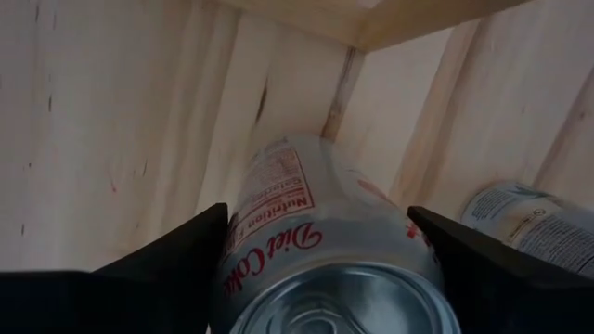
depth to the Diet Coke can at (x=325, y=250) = 6.5 centimetres.
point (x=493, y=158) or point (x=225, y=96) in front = Point (x=225, y=96).
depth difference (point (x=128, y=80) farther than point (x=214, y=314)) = 8.4 centimetres.
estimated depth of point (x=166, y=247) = 7.0 centimetres.
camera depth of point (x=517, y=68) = 17.7 centimetres.
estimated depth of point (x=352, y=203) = 7.6 centimetres.
